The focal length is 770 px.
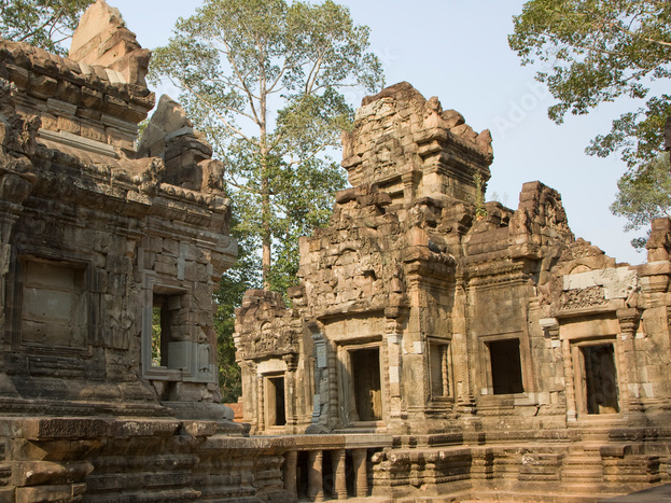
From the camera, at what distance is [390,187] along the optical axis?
18408 mm

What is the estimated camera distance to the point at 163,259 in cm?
1006

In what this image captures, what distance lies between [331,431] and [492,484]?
3265mm

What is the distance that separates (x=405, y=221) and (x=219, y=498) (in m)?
8.36

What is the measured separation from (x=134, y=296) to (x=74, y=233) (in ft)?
3.58

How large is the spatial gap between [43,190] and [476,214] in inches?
443

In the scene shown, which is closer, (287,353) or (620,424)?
(620,424)

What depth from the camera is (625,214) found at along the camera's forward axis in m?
38.1

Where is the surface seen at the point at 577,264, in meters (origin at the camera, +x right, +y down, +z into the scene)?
(4.53, 0.26, 14.99)

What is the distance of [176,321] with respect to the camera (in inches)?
405

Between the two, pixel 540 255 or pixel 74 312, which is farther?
pixel 540 255

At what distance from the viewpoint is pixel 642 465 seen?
1291 cm

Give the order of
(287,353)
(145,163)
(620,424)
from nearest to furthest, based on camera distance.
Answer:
(145,163), (620,424), (287,353)

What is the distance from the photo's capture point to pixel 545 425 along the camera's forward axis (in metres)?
15.1

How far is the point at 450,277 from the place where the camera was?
16.4m

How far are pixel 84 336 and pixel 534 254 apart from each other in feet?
32.8

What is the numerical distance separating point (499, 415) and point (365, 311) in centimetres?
336

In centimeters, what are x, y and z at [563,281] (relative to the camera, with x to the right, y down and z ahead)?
(431, 58, 1508)

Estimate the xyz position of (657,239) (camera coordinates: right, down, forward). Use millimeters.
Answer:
(5717, -198, 14365)

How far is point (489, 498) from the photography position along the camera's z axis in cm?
1388

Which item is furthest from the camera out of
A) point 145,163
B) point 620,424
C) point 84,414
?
point 620,424

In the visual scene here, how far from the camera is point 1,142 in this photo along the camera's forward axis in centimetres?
756

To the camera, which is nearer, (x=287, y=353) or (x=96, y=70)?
(x=96, y=70)
